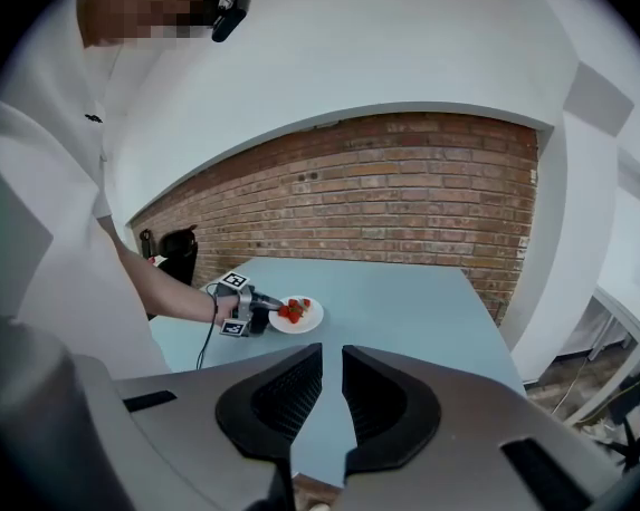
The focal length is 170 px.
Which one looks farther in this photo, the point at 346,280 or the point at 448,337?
the point at 346,280

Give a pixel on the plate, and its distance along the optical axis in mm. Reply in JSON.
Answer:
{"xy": [314, 311], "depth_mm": 489}

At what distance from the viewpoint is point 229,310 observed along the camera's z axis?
0.37 meters

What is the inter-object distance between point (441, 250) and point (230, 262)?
1.42 m

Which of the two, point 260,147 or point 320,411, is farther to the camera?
point 260,147

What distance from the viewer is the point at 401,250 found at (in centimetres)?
74.4

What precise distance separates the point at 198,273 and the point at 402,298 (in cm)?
191.4

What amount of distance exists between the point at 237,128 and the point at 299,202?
51.4 centimetres

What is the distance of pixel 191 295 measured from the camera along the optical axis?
0.34 m

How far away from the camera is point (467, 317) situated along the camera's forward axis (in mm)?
373

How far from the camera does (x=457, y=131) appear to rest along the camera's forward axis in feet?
1.55

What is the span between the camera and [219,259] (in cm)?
133.4

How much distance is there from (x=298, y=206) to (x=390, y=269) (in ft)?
1.83

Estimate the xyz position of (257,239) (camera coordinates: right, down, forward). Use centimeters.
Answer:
(-40.8, -10.6, 107.6)

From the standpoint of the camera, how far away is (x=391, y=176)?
25.80 inches

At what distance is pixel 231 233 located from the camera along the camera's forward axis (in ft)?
3.81

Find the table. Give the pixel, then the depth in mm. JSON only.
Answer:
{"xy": [409, 311], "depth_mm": 454}

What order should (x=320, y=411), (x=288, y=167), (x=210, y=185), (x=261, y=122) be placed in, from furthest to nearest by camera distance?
(x=210, y=185) > (x=288, y=167) > (x=261, y=122) > (x=320, y=411)

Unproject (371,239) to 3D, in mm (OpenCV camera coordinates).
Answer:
(245, -79, 786)
